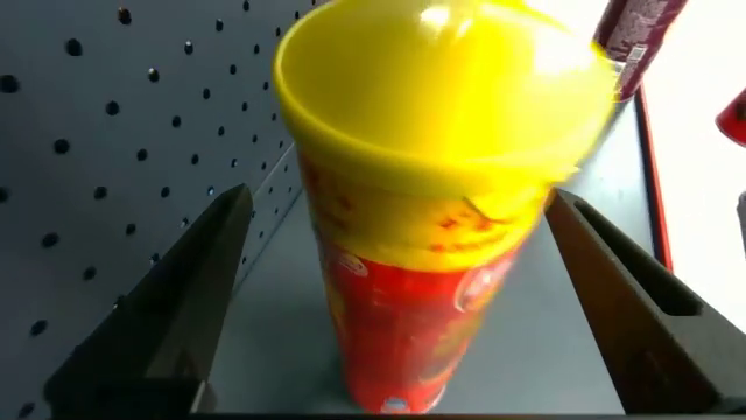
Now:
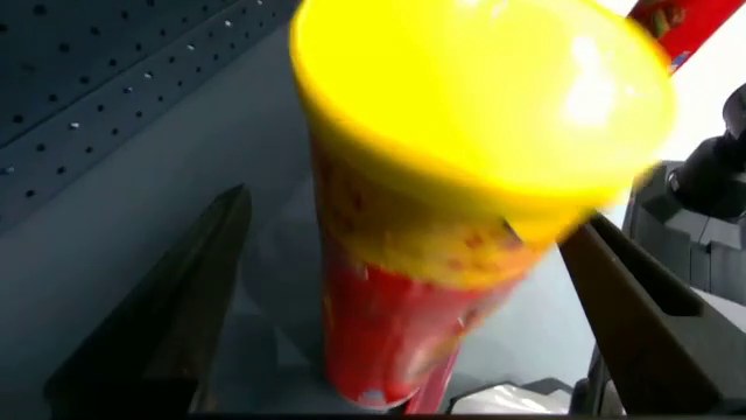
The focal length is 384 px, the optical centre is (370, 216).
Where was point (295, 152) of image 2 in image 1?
hidden
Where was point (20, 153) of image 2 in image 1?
hidden
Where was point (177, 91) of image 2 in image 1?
[274, 222]
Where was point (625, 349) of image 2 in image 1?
on the gripper
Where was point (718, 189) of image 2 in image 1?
out of view
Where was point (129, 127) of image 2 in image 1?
[237, 280]
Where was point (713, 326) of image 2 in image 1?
on the gripper
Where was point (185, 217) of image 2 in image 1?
[336, 392]
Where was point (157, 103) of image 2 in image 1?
[258, 242]
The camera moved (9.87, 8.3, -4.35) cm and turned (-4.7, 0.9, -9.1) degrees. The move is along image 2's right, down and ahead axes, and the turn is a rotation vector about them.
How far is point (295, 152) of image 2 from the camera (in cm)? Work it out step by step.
Match in image 1: hidden, so can't triangulate
Depth ≈ 33.3 cm
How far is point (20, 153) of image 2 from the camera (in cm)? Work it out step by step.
Match in image 1: hidden, so can't triangulate
Depth ≈ 26.0 cm
